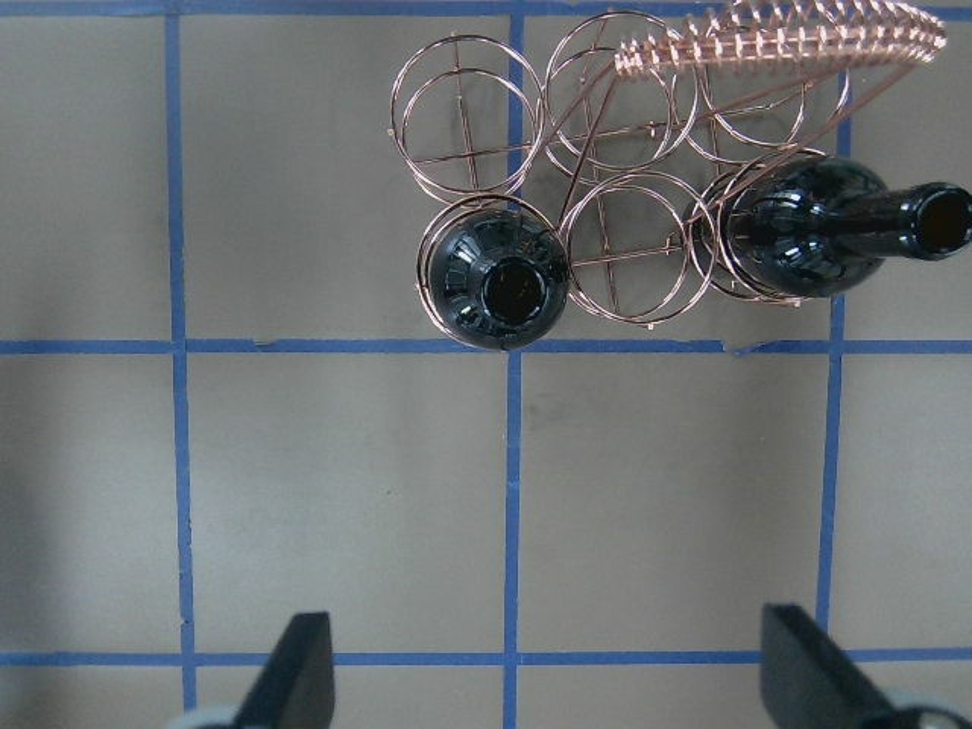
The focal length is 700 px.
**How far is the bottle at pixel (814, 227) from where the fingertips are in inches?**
10.0 inches

